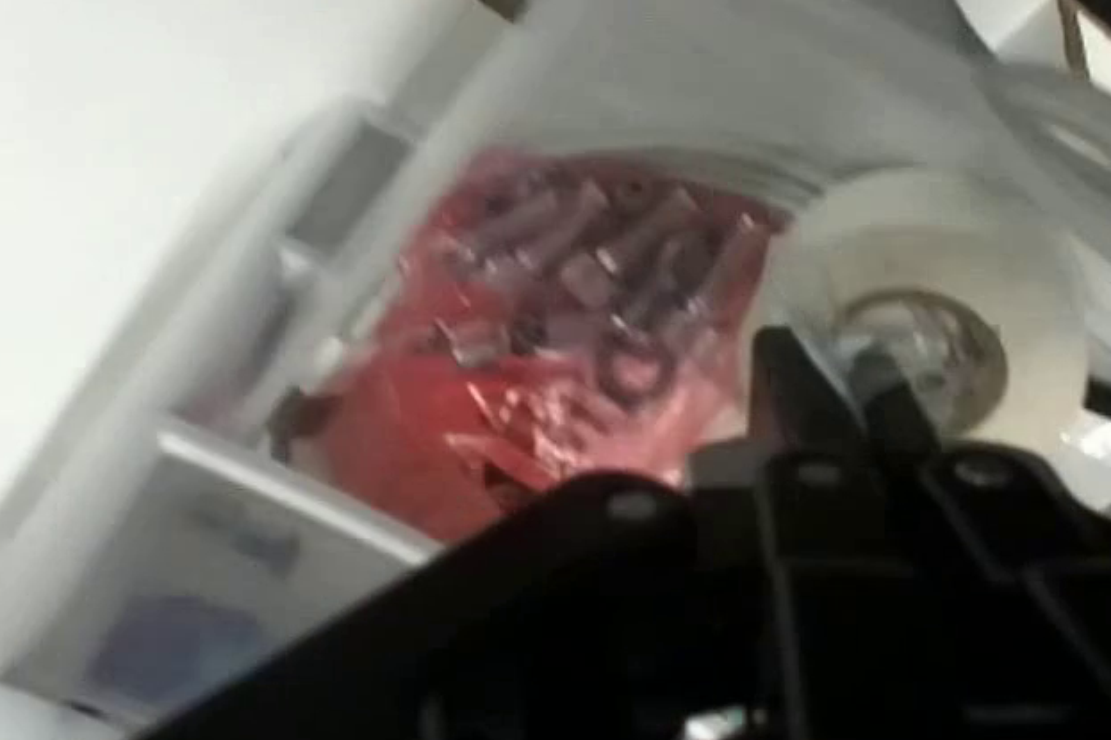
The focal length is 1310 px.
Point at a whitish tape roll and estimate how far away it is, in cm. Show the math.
Location: (1019, 264)
Edge pixels: (798, 216), (1086, 376)
Apparent span = sqrt((1086 - 798)^2 + (376 - 216)^2) = 329 px
Actual span ≈ 5.0 cm
Distance = focal length * actual span / apparent span = 1310 * 5.0 / 329 = 19.9 cm
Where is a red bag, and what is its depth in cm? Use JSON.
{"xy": [518, 370], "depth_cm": 22.8}
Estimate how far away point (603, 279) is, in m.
0.221
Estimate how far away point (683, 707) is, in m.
0.125
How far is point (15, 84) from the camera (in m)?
0.316
